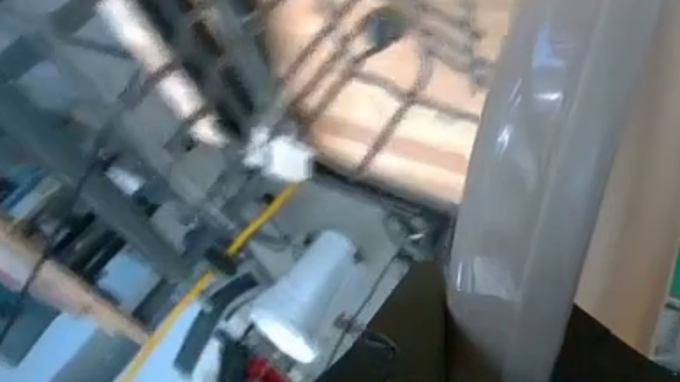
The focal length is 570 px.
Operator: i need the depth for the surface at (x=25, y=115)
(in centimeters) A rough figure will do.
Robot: 203
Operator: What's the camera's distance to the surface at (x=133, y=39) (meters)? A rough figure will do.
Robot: 0.67
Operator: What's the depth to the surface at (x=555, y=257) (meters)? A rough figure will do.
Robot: 0.07
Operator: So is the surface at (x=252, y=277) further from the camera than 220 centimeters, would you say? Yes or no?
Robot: yes
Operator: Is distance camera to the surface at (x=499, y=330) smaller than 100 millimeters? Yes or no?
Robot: yes
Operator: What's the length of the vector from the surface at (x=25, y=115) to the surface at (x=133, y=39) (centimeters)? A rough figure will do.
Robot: 158
